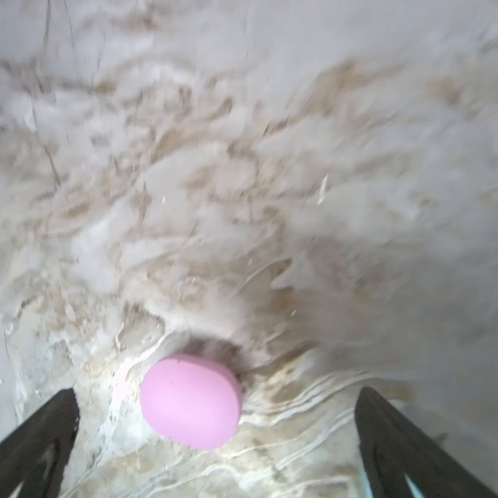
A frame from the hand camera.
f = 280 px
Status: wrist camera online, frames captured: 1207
(1) Lateral shift needed to align the end effector with the pink case at pixel (190, 401)? Use inches. Number only. Use signs: + is right.
Solution: -0.7
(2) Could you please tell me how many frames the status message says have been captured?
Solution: The status message says 1207 frames have been captured.
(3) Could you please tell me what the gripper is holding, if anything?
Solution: Nothing, it appears empty.
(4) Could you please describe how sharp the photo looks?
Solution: Somewhat soft and blurry.
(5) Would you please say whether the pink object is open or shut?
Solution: It appears to be shut.
